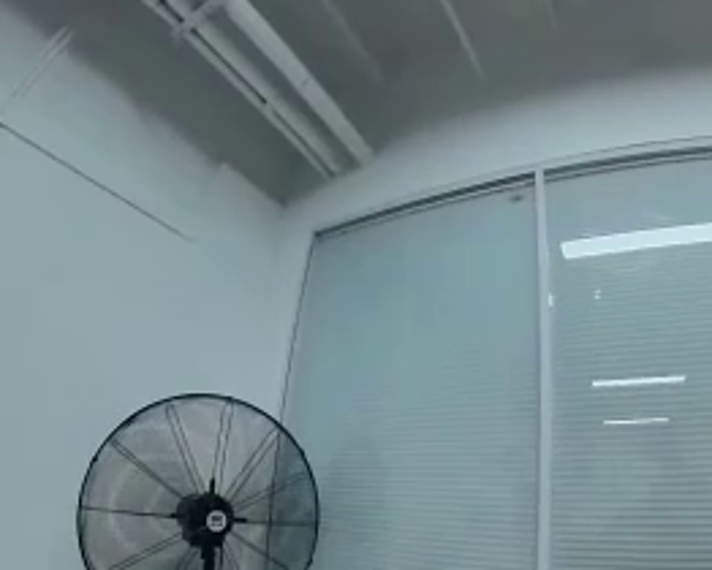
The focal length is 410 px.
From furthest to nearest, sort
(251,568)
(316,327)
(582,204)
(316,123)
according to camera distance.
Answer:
(316,123) → (316,327) → (582,204) → (251,568)

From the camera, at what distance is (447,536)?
0.999 metres

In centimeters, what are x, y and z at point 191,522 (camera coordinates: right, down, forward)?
(-52.0, 65.5, 107.4)

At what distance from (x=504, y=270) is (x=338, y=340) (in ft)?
2.235

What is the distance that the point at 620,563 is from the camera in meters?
0.699

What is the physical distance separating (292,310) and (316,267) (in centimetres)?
22.6

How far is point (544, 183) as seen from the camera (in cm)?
144.3

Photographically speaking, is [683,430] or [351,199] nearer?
[683,430]

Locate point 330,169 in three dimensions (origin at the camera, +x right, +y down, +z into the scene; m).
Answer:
(-0.133, -0.568, 2.134)

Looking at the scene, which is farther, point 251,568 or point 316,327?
point 316,327

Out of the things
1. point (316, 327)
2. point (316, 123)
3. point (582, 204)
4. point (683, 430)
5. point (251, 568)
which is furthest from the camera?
point (316, 123)

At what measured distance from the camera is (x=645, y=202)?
3.859ft

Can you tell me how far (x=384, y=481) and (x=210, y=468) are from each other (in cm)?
54.6

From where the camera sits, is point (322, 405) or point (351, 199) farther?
point (351, 199)

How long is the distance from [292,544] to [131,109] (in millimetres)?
1751

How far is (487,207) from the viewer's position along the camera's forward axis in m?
1.534

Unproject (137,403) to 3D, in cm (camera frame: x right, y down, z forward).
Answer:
(-76.4, 35.9, 135.7)

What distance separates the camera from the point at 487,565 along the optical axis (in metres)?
0.888

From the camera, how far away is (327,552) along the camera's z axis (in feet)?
3.923

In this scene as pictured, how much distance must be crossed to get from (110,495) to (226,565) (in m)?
0.407

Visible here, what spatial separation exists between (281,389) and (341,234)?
2.398ft

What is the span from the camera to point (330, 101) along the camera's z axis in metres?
1.846

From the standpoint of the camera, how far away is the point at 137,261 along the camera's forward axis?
153.7 cm
